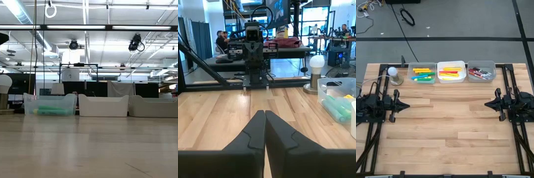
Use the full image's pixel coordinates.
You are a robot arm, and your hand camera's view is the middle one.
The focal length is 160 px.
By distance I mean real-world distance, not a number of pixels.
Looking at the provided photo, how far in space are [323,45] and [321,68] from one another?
4416 mm

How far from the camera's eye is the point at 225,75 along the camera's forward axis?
1105mm

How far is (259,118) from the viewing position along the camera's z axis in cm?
9.0

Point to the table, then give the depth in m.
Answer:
(206, 116), 0.506 m

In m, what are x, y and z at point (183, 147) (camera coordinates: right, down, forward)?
(-0.198, 0.139, 0.361)

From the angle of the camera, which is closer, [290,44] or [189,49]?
[189,49]

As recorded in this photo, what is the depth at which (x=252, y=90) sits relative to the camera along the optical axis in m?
0.743

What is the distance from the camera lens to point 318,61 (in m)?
0.658

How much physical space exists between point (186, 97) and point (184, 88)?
0.293 feet

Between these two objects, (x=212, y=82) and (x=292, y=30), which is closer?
(x=212, y=82)

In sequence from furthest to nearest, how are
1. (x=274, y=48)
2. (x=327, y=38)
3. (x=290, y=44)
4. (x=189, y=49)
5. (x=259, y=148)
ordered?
1. (x=327, y=38)
2. (x=290, y=44)
3. (x=189, y=49)
4. (x=274, y=48)
5. (x=259, y=148)

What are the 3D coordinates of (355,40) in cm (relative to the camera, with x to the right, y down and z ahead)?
(204.5, -113.3, 394.9)

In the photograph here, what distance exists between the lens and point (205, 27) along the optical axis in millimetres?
5170

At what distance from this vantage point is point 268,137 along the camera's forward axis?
8.7cm

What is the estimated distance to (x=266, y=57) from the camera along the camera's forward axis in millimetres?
613

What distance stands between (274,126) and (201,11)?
584.3 cm

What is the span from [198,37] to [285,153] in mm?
5775

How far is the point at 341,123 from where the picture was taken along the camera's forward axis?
46.8 centimetres
